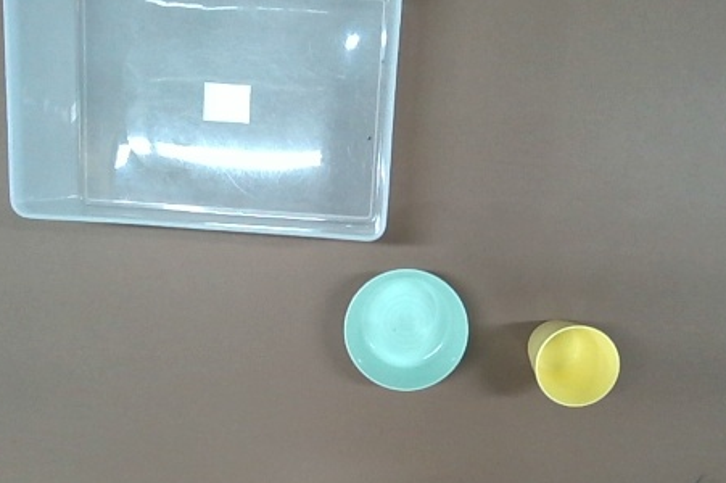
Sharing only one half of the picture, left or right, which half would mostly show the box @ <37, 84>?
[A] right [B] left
B
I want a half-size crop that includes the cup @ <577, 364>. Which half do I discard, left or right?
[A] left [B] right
A
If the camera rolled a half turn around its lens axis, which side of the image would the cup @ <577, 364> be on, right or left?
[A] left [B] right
A
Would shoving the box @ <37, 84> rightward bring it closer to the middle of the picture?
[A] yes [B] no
A
